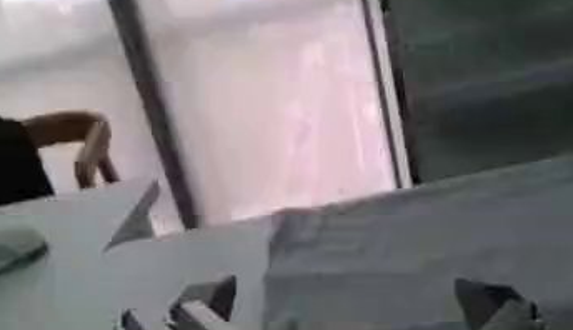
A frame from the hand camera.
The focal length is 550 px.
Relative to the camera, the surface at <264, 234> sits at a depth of 0.52 m.
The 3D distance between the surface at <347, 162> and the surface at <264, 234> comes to 1.22 m.
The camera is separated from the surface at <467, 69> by 1.08 m.
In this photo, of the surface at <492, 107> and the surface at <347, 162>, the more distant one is the surface at <347, 162>.
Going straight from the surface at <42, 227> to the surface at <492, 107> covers 1.08 m.
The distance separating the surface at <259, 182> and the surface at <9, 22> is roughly 0.90 m.
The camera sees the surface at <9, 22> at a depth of 1.69 m.
